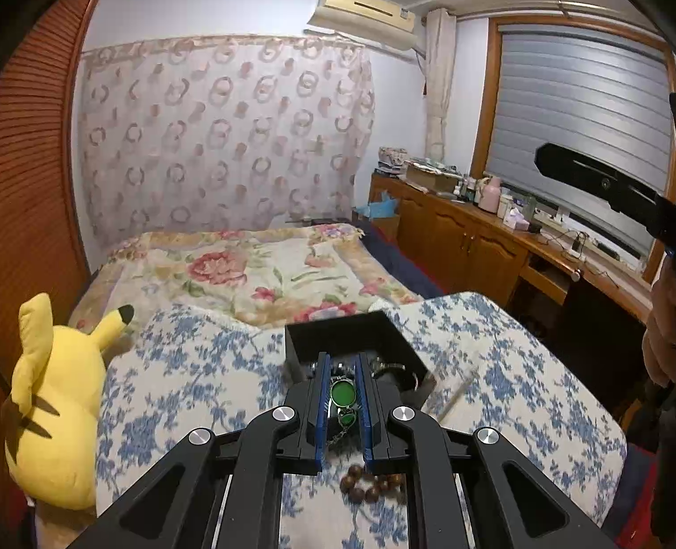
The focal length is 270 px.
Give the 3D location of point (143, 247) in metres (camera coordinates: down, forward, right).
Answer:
(-0.143, 1.033, -0.902)

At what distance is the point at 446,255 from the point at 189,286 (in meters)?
1.466

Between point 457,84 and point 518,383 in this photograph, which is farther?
point 457,84

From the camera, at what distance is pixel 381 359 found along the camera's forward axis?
0.344 m

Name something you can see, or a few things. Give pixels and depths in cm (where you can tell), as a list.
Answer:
- black jewelry box (339, 333): 33.4 cm
- brown bead bracelet (373, 482)
- cluttered wooden sideboard (477, 226): 143.2 cm
- green-stone necklace (342, 393)
- floral blanket (255, 266): 109.8 cm
- yellow plush toy (55, 391)

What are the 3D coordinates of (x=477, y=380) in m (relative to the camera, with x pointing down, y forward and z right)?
(0.145, 0.323, 0.194)

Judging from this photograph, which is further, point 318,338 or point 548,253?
point 548,253

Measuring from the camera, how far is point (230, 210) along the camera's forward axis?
194.7cm

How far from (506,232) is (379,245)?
0.706m

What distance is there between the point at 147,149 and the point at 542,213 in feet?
8.838

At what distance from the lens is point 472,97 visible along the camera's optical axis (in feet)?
5.365

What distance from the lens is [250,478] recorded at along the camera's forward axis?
0.049 metres

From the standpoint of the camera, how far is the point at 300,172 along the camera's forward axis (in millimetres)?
2029

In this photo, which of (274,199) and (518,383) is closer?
(518,383)

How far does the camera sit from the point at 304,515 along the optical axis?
0.165 metres

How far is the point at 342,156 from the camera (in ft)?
6.819

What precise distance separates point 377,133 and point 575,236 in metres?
1.739

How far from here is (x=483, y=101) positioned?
155.6 cm
